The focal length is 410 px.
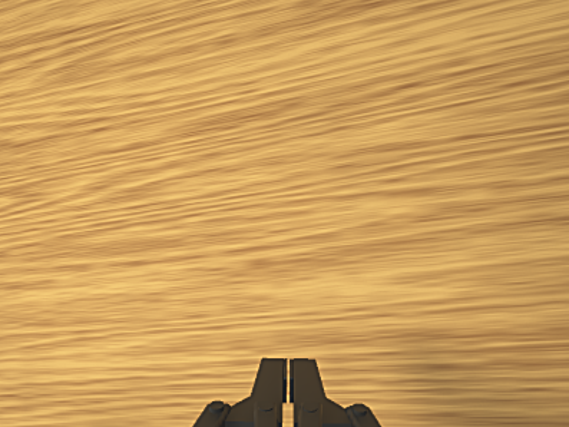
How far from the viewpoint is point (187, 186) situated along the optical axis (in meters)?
0.33

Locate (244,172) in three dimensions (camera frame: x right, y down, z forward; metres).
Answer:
(-0.031, -0.030, 0.317)

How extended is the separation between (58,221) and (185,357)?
0.17 meters

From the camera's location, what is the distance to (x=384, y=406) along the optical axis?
0.838 feet

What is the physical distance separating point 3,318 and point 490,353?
379mm

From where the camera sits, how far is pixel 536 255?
25.5 centimetres

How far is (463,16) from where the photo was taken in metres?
0.30

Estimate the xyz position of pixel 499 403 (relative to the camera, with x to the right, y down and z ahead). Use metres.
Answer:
(0.130, 0.116, 0.241)

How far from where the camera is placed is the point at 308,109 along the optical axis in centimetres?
31.5

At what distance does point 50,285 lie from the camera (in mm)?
337

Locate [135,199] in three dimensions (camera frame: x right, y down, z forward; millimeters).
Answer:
(-122, -10, 335)

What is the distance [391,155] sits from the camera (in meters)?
0.29

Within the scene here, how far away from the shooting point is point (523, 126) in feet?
0.90

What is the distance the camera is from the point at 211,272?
0.30 meters
